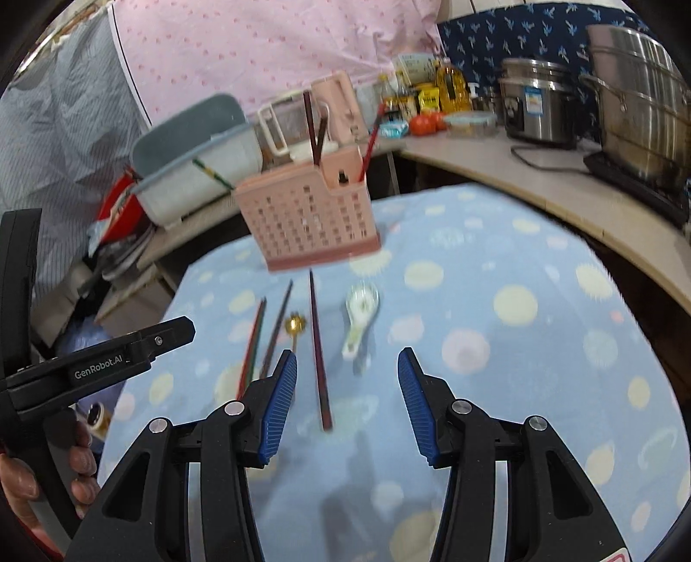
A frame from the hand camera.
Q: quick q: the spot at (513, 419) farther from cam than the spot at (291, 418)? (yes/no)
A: No.
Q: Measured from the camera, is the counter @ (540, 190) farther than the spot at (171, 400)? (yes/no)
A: Yes.
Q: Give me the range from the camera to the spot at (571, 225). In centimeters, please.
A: About 31.0 centimeters.
